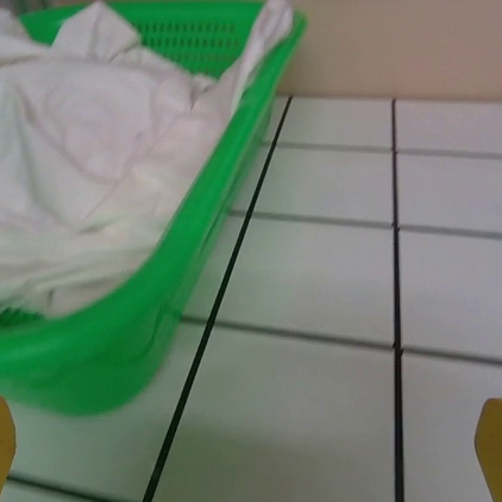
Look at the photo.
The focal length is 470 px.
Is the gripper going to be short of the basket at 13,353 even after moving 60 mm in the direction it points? No
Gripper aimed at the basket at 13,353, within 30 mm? No
